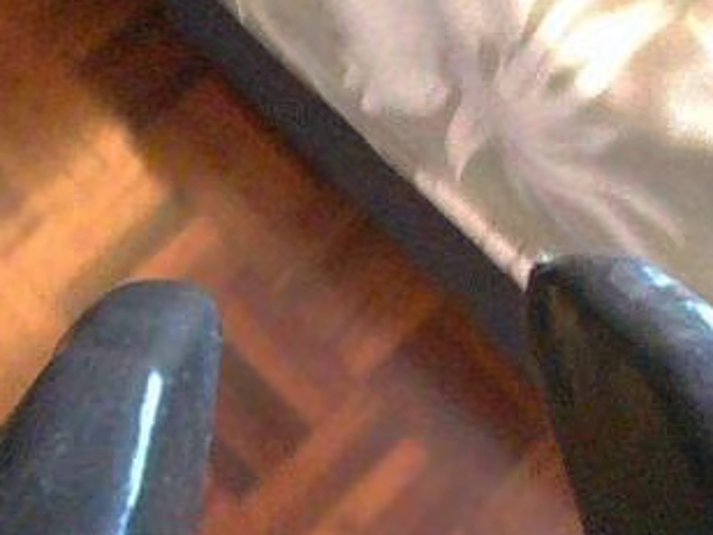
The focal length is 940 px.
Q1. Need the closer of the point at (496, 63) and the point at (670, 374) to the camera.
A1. point at (670, 374)

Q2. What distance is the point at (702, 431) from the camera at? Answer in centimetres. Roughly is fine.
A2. 7

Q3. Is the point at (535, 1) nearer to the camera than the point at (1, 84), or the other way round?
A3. point at (535, 1)

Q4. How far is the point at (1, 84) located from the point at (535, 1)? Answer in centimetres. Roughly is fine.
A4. 50

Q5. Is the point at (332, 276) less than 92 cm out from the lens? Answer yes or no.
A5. yes

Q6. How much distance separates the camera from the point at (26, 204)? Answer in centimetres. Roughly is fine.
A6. 69

